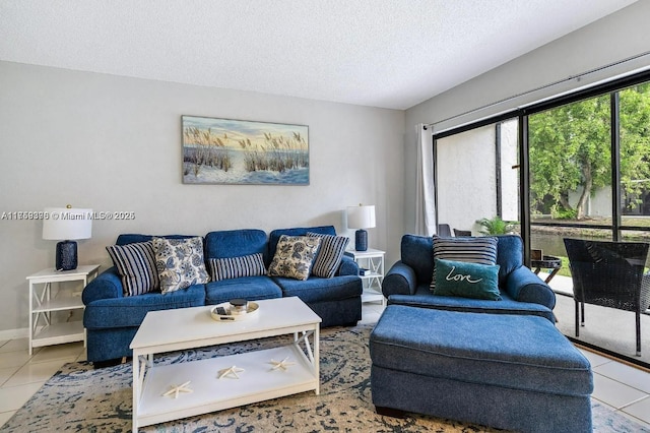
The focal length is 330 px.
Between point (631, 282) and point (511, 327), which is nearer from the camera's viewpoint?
point (511, 327)

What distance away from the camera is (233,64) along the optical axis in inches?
121

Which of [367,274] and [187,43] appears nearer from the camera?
[187,43]

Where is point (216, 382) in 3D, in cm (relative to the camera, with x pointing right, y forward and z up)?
(-63, 192, -97)

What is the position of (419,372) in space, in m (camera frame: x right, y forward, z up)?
(0.48, 1.67, -0.79)

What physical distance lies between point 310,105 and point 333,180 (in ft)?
3.16

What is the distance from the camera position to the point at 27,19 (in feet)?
7.63

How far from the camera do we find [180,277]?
2791mm

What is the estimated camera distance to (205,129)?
353 cm

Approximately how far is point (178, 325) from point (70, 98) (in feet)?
8.65

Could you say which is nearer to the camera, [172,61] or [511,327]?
[511,327]

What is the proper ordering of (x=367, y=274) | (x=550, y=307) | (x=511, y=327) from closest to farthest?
(x=511, y=327) < (x=550, y=307) < (x=367, y=274)

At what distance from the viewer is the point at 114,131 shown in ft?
10.6

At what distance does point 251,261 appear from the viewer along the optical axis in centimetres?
331

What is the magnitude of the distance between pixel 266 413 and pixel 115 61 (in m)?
3.16

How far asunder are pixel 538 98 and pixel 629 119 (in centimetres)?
68

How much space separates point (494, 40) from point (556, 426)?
8.88 ft

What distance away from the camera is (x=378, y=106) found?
439 centimetres

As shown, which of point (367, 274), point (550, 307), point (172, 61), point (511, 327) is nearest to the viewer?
point (511, 327)

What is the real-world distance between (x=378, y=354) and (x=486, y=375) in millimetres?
524

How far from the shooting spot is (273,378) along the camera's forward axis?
6.45 feet

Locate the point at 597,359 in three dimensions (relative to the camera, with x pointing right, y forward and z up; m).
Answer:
(2.02, 2.43, -1.06)

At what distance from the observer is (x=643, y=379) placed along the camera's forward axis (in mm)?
2135
